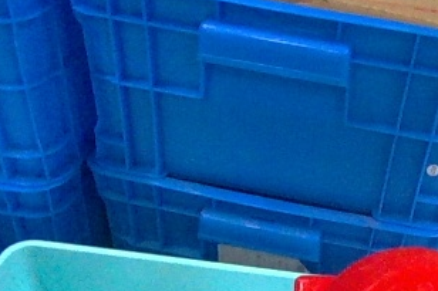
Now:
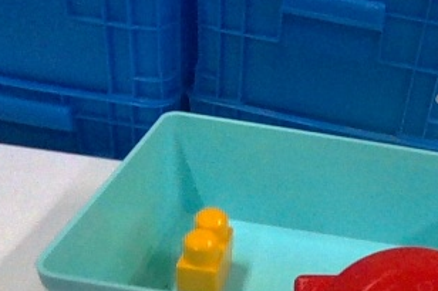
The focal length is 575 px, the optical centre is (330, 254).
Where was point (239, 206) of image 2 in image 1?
out of view
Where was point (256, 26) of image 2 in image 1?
[170, 76]
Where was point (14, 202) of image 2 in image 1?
out of view
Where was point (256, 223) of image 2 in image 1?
out of view
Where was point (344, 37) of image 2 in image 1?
[295, 91]
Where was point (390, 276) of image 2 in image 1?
moved
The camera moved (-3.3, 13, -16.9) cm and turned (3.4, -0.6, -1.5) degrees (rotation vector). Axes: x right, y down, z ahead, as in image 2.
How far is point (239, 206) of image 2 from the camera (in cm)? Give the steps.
Match in image 1: out of view, so can't triangulate
Estimated depth ≈ 53.3 cm
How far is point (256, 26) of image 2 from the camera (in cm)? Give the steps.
Match in image 1: (170, 76)
Lens distortion: small
Corrected for the turn = (170, 76) rotated by (-3.4, 0.6, 1.5) degrees = (183, 109)
Parallax in y = 109 - 26 = 83 px
Pixels from centre = 109 - 254 = -145 px
Depth = (focal length * move down - pixels from centre * move ahead) / parallax = (575 * 13 - (-145) * (-16.9)) / 83 = (7475 - 2450.5) / 83 = 5024.5 / 83 = 60.5 cm
